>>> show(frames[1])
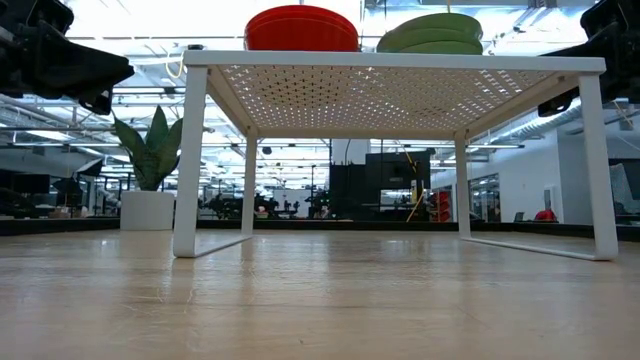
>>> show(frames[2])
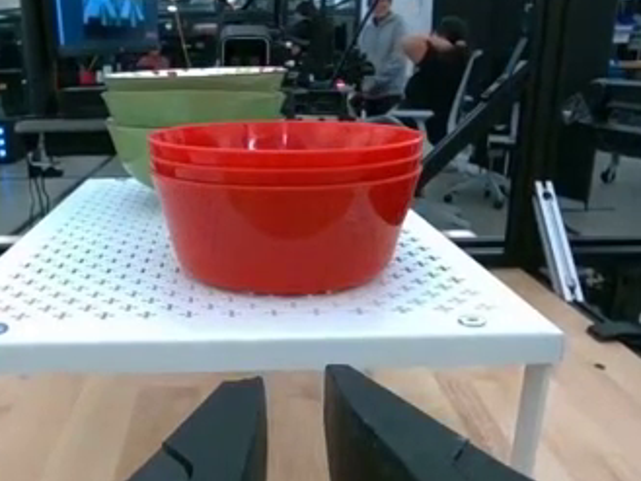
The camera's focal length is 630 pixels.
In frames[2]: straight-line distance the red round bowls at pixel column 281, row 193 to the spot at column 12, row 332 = 11.2 centimetres
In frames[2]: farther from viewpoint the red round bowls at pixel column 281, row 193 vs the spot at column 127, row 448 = The spot at column 127, row 448
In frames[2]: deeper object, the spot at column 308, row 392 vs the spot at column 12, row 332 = The spot at column 308, row 392
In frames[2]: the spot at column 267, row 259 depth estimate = 25.2 centimetres
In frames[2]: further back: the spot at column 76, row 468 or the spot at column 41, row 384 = The spot at column 41, row 384
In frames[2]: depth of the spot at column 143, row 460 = 39.5 centimetres
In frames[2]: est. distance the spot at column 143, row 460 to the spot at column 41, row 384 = 14.2 centimetres
